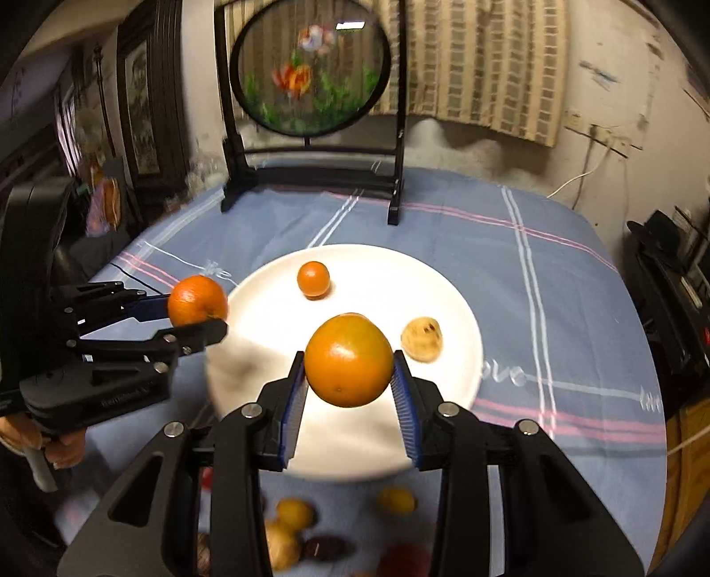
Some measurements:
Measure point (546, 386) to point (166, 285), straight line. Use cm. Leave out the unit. 48.8
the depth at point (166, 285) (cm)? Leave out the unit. 33.1
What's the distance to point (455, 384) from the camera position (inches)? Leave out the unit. 8.3
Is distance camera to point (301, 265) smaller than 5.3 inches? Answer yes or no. No
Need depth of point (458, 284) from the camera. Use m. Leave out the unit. 0.316
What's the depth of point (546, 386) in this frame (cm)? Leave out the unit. 20.6
